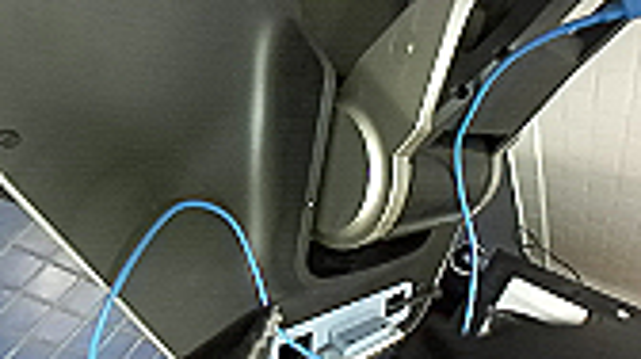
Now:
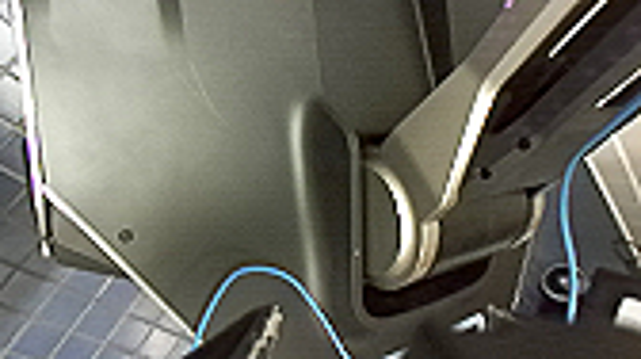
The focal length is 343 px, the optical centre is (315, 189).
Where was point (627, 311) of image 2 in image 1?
[514, 288]
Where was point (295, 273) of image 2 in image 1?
[236, 218]
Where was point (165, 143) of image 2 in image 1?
[82, 19]
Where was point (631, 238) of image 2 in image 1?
[525, 226]
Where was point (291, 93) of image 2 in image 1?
[263, 0]
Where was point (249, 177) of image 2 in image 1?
[196, 93]
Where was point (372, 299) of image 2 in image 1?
[317, 257]
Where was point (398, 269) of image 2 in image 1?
[355, 228]
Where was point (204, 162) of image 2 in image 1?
[136, 59]
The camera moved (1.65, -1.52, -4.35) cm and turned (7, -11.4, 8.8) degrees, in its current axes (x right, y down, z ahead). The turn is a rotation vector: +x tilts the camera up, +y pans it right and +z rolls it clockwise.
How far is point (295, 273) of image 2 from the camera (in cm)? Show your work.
In image 1: (236, 218)
Lens distortion: small
Corrected for the turn = (236, 218) rotated by (-7, 11.4, -8.8) degrees = (313, 266)
Shift in x = 313 - 295 = 18 px
Pixels from centre = 313 - 315 = -2 px
Depth = (focal length × move right - pixels from centre × move ahead) / shift = (343 × 1.65 - (-2) × (-4.35)) / 18 = (565.95 - 8.7) / 18 = 557.25 / 18 = 31.0 cm
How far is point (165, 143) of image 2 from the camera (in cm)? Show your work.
In image 1: (82, 19)
Lens distortion: small
Corrected for the turn = (82, 19) rotated by (-7, 11.4, -8.8) degrees = (162, 110)
Shift in y = 110 - 143 = -33 px
Pixels from centre = 110 - 189 = -79 px
Depth = (focal length × move down - pixels from centre × move ahead) / shift = (343 × (-1.52) - (-79) × (-4.35)) / (-33) = (-521.36 - 343.65) / (-33) = -865.01 / (-33) = 26.2 cm
